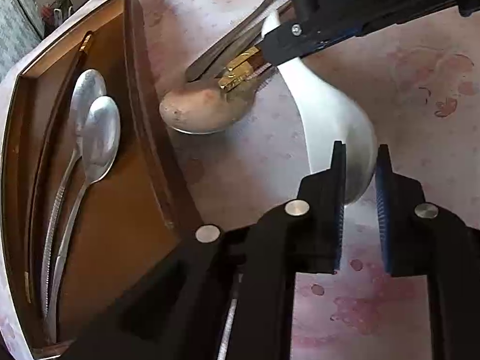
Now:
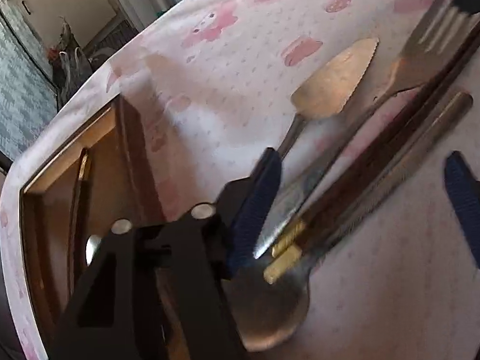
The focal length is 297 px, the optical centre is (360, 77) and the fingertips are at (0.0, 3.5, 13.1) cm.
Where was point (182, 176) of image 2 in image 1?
[172, 38]
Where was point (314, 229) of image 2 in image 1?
[268, 57]
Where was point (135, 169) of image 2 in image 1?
[135, 36]
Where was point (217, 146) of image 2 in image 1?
[205, 15]
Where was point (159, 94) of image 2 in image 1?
out of view
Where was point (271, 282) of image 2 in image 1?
[222, 86]
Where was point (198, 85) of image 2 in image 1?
out of view
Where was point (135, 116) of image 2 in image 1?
[139, 7]
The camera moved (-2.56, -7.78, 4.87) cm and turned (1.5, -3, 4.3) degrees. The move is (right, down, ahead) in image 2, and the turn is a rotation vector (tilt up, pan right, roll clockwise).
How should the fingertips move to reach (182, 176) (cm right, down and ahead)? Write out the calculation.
In image 1: (172, 38)
Lens distortion: too large to triangulate
Estimated depth ≈ 15.7 cm
Right of the camera ≈ -11.3 cm
Down from the camera ≈ 6.3 cm
From the fingertips = (right, down, depth) − fingertips = (-11.3, 6.3, 15.7) − (0.0, 3.5, 13.1) = (-11.3, 2.8, 2.6) cm
Between the fingers? no
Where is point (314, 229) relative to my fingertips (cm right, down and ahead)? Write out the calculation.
In image 1: (268, 57)
Lens distortion: too large to triangulate
Estimated depth ≈ 13.0 cm
Right of the camera ≈ -2.2 cm
Down from the camera ≈ 7.4 cm
From the fingertips = (right, down, depth) − fingertips = (-2.2, 7.4, 13.0) − (0.0, 3.5, 13.1) = (-2.2, 3.9, -0.1) cm
Between the fingers? no
